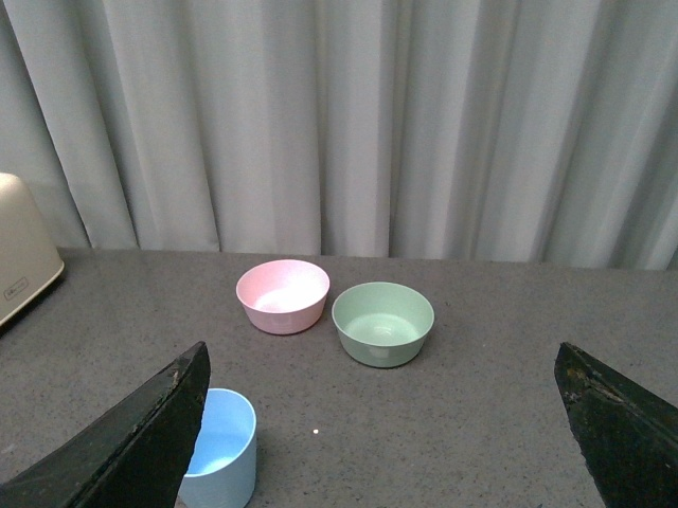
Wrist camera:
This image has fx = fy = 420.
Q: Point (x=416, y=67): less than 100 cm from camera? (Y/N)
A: Y
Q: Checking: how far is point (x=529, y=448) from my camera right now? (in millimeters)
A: 391 mm, roughly.
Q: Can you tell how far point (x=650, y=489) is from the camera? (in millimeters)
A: 73 mm.
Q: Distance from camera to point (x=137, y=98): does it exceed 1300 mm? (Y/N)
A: N
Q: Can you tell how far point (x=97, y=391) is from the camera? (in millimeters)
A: Looks like 454 mm.
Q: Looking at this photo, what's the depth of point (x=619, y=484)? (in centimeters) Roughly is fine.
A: 8 cm, roughly.
